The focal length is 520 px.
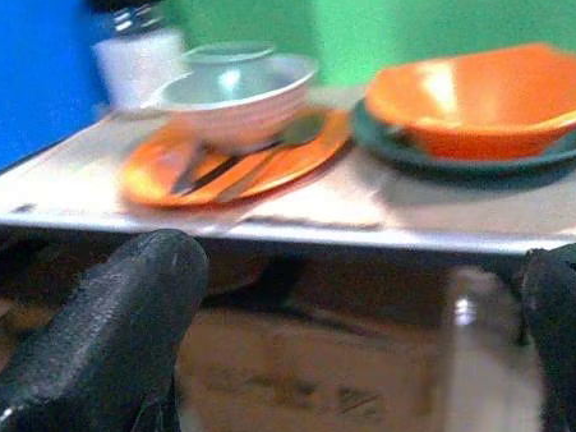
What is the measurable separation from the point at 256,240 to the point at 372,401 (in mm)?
281

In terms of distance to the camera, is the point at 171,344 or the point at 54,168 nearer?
the point at 171,344

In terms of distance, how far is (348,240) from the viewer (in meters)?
0.34

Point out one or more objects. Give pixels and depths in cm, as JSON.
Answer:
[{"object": "green bowl", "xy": [236, 90], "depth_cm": 44.1}, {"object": "orange bowl", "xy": [494, 102], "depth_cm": 43.5}]

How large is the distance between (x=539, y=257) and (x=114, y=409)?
0.07 meters

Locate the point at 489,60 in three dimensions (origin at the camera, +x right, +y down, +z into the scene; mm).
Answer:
(176, -135, 446)

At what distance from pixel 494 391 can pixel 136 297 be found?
3.235 ft

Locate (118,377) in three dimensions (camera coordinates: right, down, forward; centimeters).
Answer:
(-2.1, 2.0, 6.7)

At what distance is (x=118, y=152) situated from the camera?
54.7 centimetres

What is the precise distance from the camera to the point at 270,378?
1.908ft

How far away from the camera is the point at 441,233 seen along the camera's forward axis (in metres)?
0.33

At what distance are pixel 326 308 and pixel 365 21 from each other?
0.32m

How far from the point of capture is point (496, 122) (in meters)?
0.43

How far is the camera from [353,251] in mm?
337

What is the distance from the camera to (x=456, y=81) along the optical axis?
0.45 metres

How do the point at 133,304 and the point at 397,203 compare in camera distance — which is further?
the point at 397,203

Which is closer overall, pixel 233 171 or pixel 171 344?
pixel 171 344

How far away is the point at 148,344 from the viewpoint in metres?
0.07
